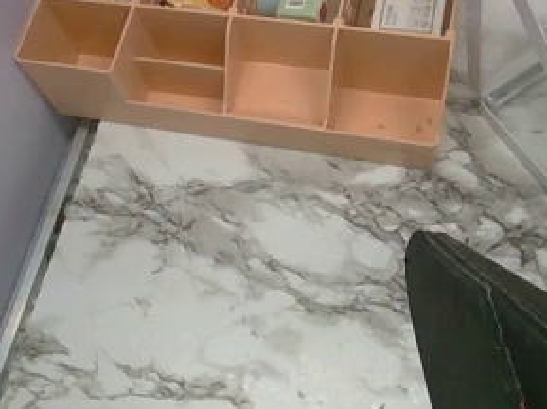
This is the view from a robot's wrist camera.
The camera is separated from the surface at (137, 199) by sixty centimetres.
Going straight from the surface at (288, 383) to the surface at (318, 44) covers twenty-five centimetres.
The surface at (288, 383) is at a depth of fifty-four centimetres.
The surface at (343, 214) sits fifty-eight centimetres from the camera.
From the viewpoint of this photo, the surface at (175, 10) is fifty-six centimetres away.
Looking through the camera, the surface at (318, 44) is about fifty-six centimetres away.
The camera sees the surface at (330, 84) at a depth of fifty-five centimetres.
